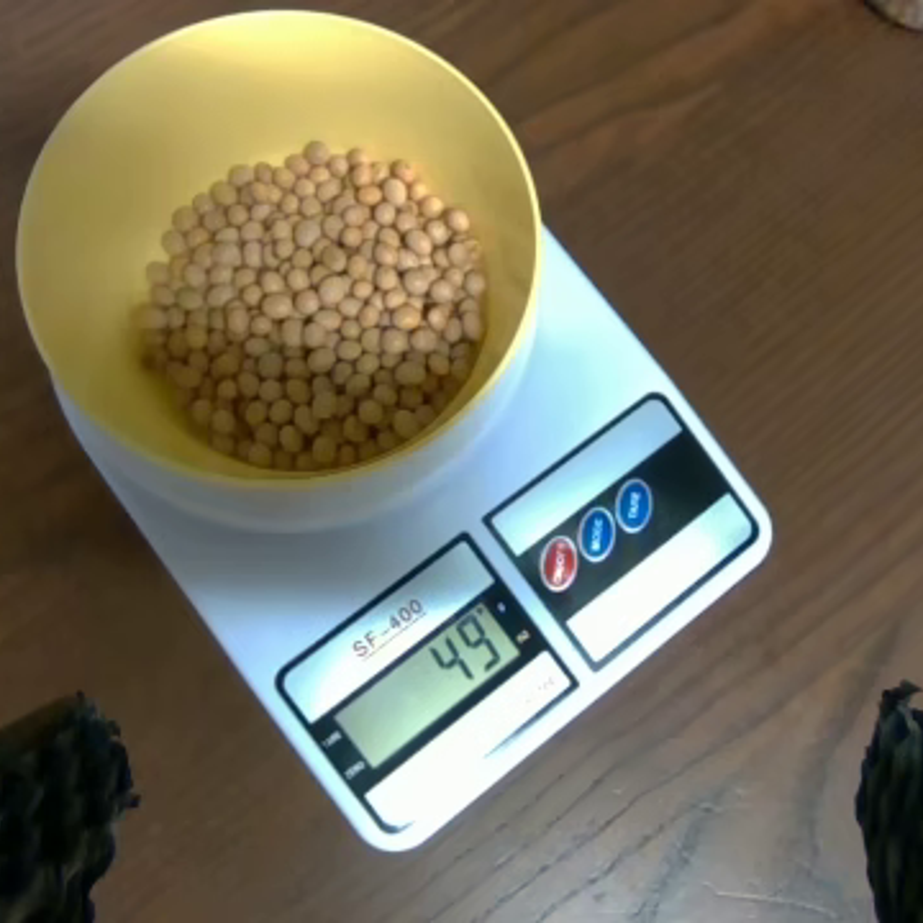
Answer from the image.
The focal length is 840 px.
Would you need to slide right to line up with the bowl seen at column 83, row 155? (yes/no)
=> no
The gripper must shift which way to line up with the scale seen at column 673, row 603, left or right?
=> Should be right.
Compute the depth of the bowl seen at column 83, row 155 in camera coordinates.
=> 0.197 metres.
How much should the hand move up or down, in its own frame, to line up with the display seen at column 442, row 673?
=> Go 0.085 metres down.
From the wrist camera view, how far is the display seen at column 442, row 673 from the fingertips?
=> Close to 0.144 metres.
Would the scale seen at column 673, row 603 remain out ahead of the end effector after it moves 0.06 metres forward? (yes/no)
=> yes
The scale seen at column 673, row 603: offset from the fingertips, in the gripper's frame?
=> It's 0.052 metres right, 0.075 metres down and 0.134 metres forward.
